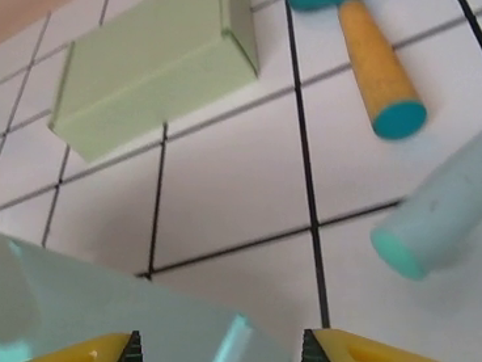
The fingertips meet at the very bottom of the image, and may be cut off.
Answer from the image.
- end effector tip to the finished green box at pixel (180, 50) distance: 265 millimeters
